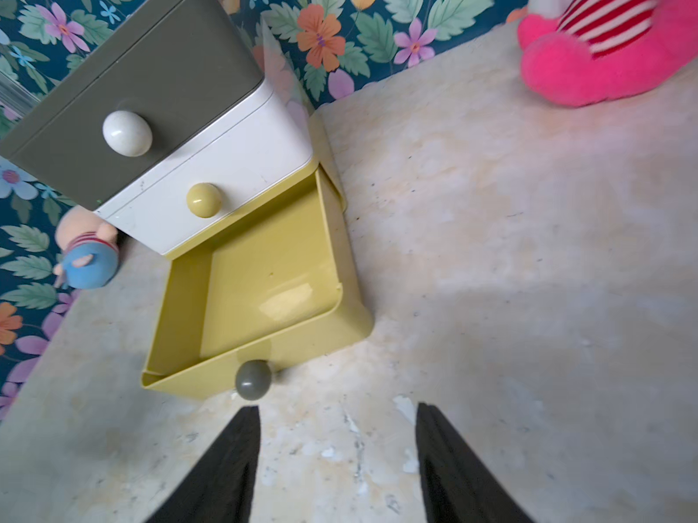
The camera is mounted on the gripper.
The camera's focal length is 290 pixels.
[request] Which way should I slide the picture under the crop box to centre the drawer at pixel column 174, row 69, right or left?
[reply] Right.
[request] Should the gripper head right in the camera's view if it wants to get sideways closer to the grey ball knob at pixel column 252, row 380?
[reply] No.
